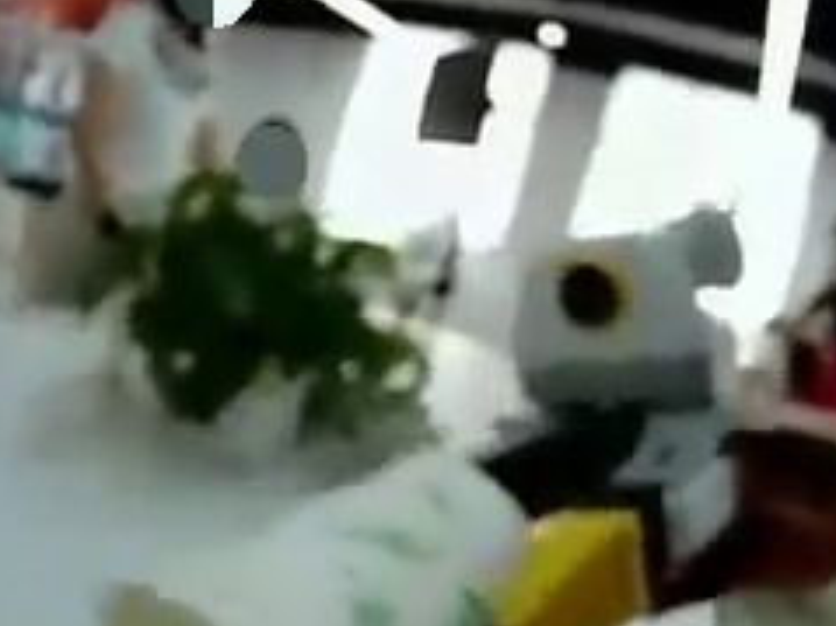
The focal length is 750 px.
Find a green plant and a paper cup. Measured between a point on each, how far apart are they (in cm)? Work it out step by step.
Green plant: pixel (236, 295), depth ≈ 70.4 cm
Paper cup: pixel (337, 620), depth ≈ 12.5 cm
Difference across the image ≈ 24.2 cm
Depth difference = 70.4 - 12.5 = 57.9 cm
Straight-line distance = sqrt(difference across the image^2 + depth difference^2) = sqrt(24.2^2 + 57.9^2) = 62.8 cm
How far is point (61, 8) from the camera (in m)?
4.518
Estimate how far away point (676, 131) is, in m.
4.974
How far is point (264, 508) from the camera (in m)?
0.739
